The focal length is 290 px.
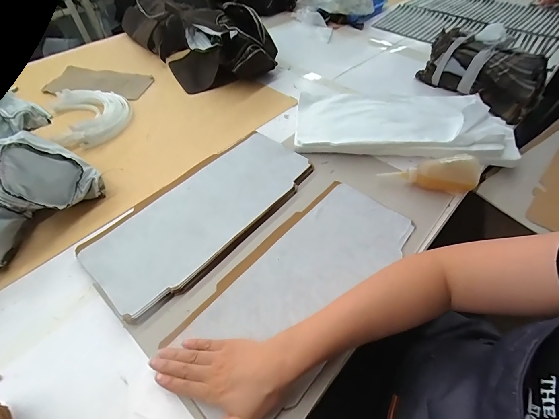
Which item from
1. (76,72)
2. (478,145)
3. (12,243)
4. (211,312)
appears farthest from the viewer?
(76,72)

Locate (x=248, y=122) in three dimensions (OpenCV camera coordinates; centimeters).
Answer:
(-7.9, -21.9, 72.6)

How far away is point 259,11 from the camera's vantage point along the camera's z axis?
43.07 inches

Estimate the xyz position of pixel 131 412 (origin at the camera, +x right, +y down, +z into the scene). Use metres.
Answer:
(-0.183, 0.251, 0.356)

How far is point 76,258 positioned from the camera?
0.473 metres

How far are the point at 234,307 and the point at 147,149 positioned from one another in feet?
1.413

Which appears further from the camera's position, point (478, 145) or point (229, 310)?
point (478, 145)

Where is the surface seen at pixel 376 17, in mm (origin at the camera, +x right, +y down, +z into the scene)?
(385, -763, 1143)

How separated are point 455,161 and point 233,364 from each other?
1.665ft

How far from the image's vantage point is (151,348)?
39.9 cm

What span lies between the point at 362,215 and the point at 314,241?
10.7 centimetres

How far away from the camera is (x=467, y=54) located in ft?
2.439

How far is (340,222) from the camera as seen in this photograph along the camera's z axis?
1.672 ft

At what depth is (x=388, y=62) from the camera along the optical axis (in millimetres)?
962

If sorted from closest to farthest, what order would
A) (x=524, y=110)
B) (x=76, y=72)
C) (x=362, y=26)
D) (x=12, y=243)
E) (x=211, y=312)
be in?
(x=211, y=312) → (x=12, y=243) → (x=524, y=110) → (x=76, y=72) → (x=362, y=26)

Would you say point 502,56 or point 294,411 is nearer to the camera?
point 294,411

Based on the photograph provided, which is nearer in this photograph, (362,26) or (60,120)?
(60,120)

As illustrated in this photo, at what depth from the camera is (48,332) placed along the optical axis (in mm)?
415

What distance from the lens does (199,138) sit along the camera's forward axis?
2.206 feet

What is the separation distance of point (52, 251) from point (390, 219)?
1.922 ft

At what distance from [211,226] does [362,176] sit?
0.322m

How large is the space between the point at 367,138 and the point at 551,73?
0.745 meters

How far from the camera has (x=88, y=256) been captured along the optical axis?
47.5 cm
